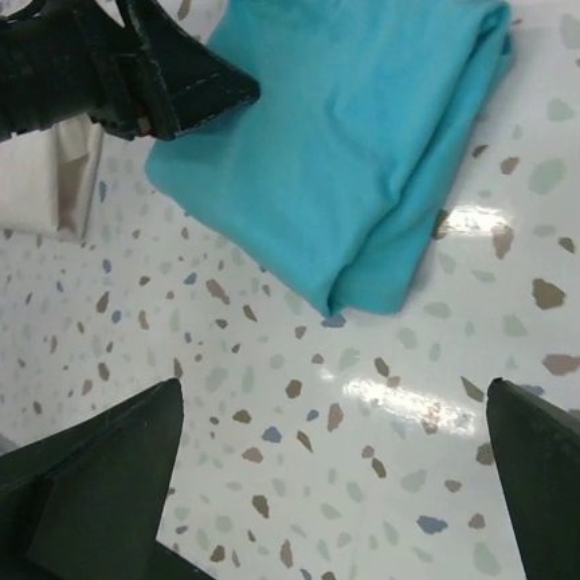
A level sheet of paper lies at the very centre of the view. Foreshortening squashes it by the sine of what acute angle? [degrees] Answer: 52
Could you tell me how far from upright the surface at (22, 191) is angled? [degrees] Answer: 81
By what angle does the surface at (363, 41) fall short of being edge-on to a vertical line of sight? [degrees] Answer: 78
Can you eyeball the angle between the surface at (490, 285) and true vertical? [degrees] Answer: 90
